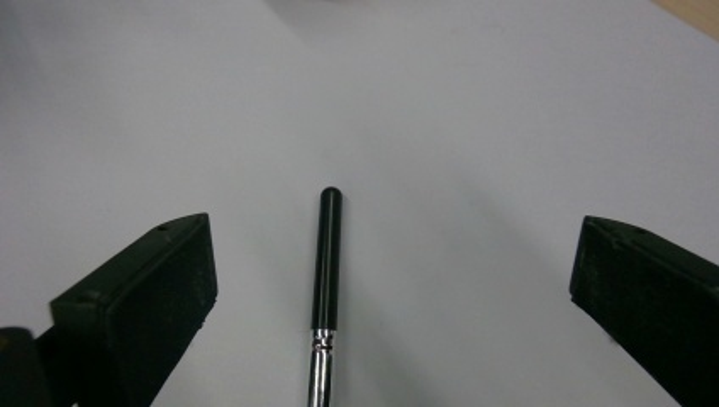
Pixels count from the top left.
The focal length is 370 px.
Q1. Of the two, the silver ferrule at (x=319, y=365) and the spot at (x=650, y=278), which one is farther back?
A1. the silver ferrule at (x=319, y=365)

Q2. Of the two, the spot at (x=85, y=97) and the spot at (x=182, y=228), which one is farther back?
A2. the spot at (x=85, y=97)

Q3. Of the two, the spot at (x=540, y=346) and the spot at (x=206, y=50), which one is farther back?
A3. the spot at (x=206, y=50)

